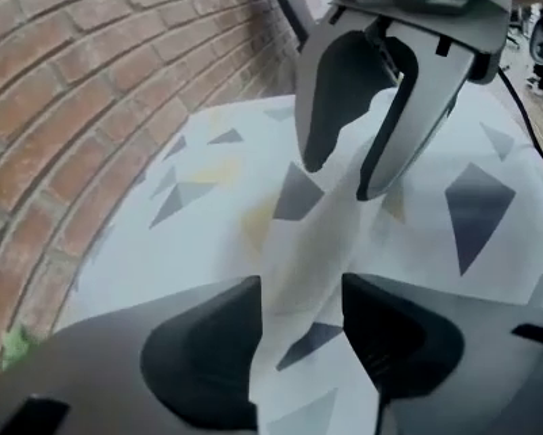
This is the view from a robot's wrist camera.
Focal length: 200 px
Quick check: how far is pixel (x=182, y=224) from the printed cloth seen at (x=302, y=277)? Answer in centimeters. Approximately 16.0 cm.
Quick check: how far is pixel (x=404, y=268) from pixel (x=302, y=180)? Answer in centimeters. Approximately 13.5 cm.
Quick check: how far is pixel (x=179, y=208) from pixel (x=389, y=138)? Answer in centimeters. Approximately 25.6 cm.
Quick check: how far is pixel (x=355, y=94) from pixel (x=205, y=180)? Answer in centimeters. Approximately 22.1 cm.
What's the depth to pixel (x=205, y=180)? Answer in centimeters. Approximately 27.8 cm.
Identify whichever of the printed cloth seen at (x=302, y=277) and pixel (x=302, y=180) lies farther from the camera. Pixel (x=302, y=180).
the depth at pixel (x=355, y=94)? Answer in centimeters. Approximately 12.8 cm.
